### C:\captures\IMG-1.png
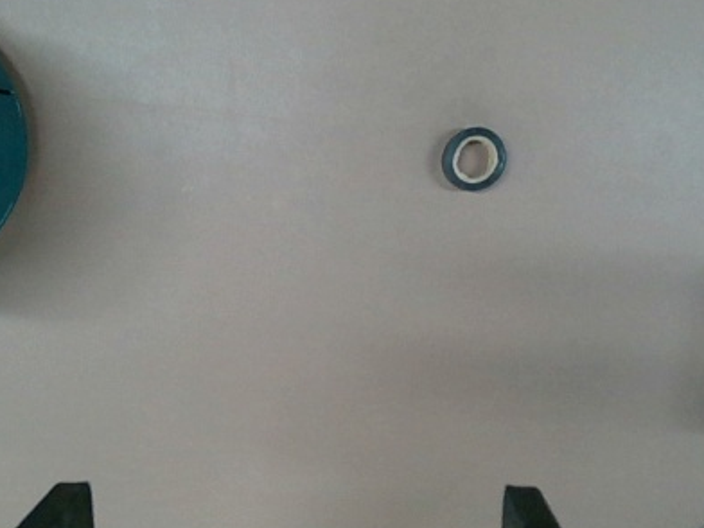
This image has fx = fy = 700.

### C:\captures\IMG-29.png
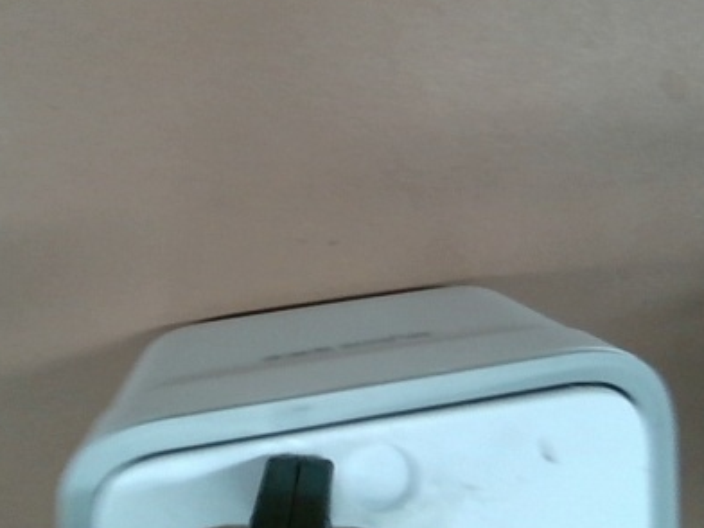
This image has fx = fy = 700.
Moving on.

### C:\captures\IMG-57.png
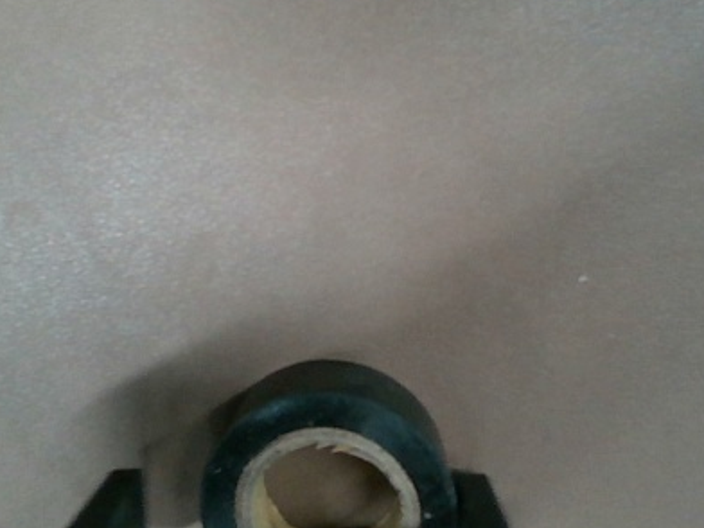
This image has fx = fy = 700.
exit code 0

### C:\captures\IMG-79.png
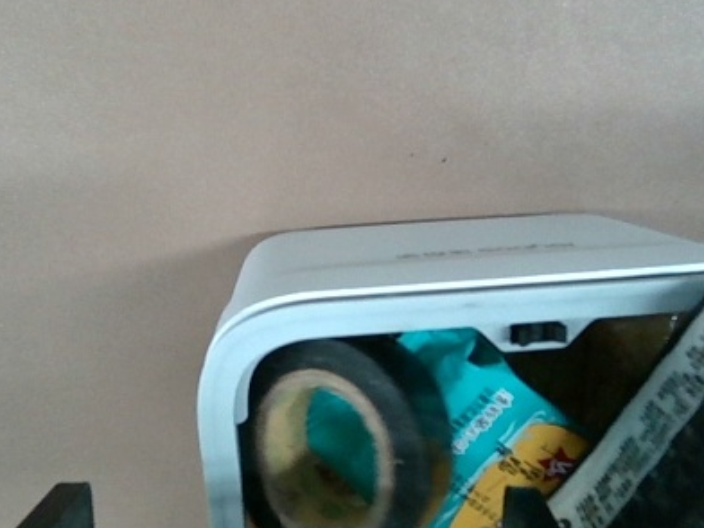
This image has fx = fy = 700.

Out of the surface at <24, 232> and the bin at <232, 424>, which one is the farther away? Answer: the surface at <24, 232>
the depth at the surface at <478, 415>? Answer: ~6.8 in
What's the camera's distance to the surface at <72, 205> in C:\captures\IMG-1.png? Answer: ~23.8 in
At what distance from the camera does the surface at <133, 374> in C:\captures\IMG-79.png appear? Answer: ~10.5 in
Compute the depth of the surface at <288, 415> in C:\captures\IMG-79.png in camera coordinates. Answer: ~6.4 in
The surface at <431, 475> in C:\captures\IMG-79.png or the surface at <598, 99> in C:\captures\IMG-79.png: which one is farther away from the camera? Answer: the surface at <598, 99> in C:\captures\IMG-79.png
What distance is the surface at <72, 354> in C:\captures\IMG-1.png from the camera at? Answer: ~24.6 in
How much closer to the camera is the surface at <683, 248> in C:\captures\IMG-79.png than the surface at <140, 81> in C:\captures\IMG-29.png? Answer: 2.7 in
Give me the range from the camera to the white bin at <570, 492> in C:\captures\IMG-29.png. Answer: ~6.7 in
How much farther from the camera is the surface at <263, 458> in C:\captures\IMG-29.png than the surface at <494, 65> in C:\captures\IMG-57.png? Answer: 1.1 in
